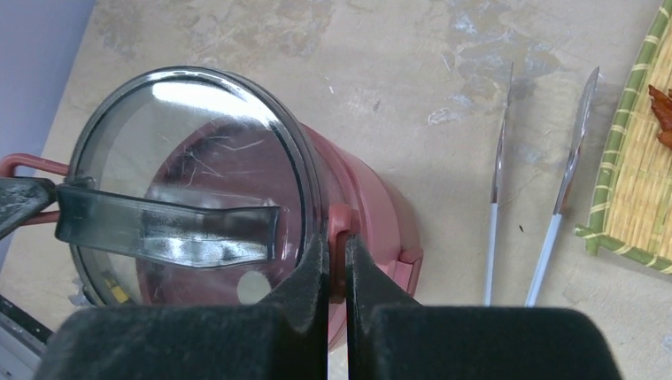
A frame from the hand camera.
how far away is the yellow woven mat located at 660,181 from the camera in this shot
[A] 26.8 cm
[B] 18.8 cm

[A] 26.8 cm

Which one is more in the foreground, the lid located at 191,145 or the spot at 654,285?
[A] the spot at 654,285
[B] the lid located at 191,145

[B] the lid located at 191,145

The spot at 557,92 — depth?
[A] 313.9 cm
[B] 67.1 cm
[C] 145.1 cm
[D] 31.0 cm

[D] 31.0 cm

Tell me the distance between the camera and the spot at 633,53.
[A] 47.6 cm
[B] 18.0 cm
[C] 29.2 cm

[C] 29.2 cm

